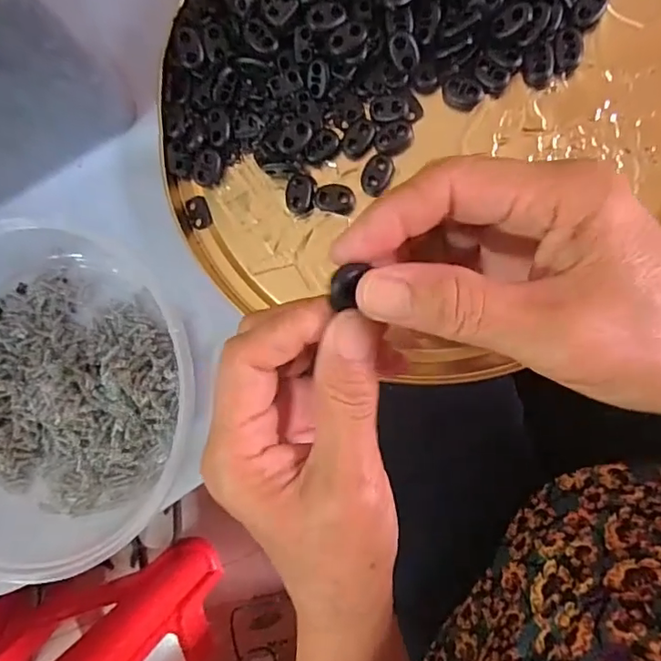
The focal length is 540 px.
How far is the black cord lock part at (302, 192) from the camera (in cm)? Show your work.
Edge pixels: (301, 173), (301, 215)
Physical span ≈ 2.4 cm
Apparent span = 215 - 173 = 42 px
Distance = focal length · physical span / apparent span = 540 · 2.4 / 42 = 30.9 cm
